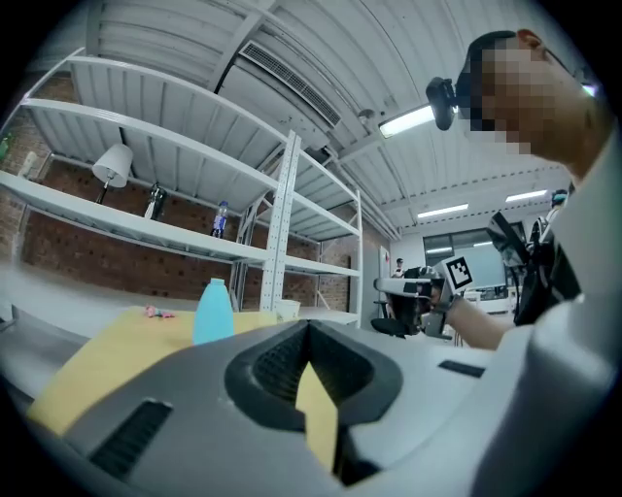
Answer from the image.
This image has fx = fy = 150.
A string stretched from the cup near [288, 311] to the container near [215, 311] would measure 0.22 m.
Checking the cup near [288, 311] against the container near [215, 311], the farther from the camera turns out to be the cup.
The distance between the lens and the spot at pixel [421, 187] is 2.55 m.
